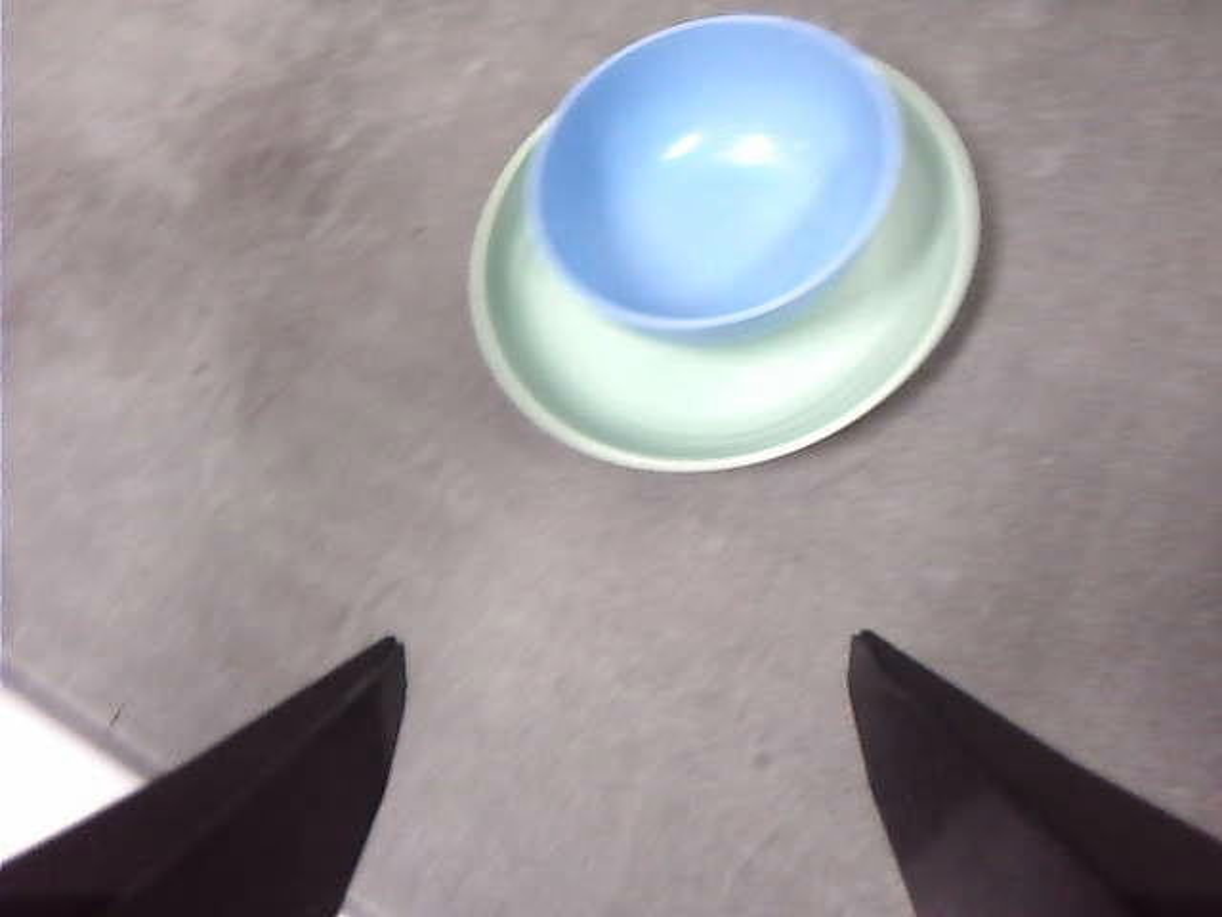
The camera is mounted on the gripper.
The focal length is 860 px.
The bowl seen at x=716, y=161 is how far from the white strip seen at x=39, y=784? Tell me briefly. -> About 15.4 inches.
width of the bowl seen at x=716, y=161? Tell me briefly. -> Somewhere near 5.4 inches.
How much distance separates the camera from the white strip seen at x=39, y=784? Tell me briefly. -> Approximately 14.0 inches.
